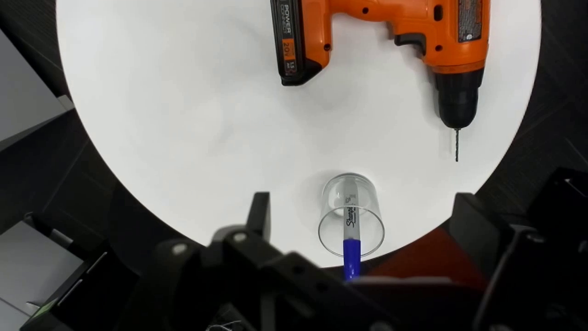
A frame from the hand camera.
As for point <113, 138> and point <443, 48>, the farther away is point <113, 138>.
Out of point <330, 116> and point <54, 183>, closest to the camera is point <330, 116>.
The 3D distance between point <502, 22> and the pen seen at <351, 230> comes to 29.8 centimetres.
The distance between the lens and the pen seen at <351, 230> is 43.4 centimetres.
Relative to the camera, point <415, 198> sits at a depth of 49.3 centimetres.
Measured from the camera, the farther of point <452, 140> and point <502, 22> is point <452, 140>.
